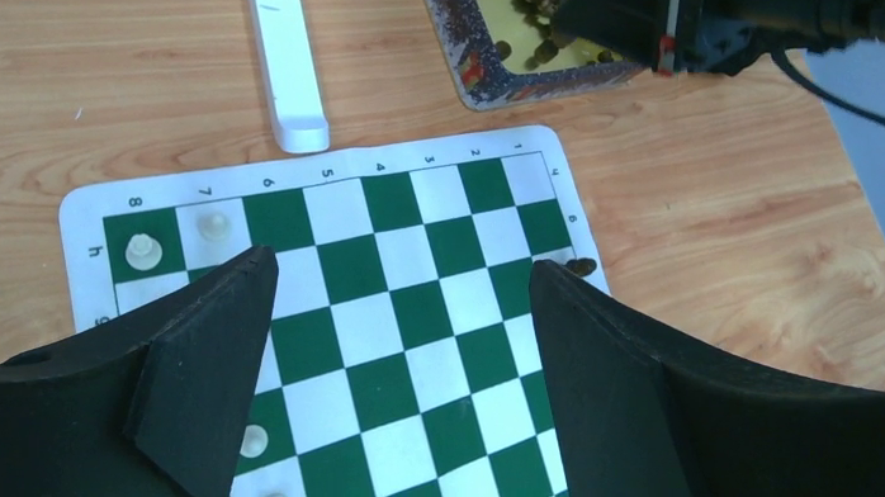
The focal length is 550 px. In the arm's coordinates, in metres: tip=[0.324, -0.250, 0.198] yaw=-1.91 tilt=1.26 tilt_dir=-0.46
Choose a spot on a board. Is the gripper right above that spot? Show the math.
Board: at (411, 226)
Going straight down, the gripper lands at: (291, 339)
Gap right in the picture ≈ 0.071 m
Gap up in the picture ≈ 0.076 m
Picture right, in the arm's axes = (cos(yaw), sin(yaw)) = (cos(-1.91), sin(-1.91)) = (-0.333, -0.943)
Picture up, in the arm's axes = (-sin(yaw), cos(yaw)) = (0.943, -0.333)
Move = gap right × picture right + gap up × picture up = 0.071 × (-0.333, -0.943) + 0.076 × (0.943, -0.333) = (0.048, -0.092) m
Goal = tip + move = (0.324, -0.250) + (0.048, -0.092) = (0.372, -0.342) m
Distance to move = √(0.048² + (-0.092)²) = 0.104 m
Lined up (within 0.02 m)? 0.104 ≥ 0.02, so no
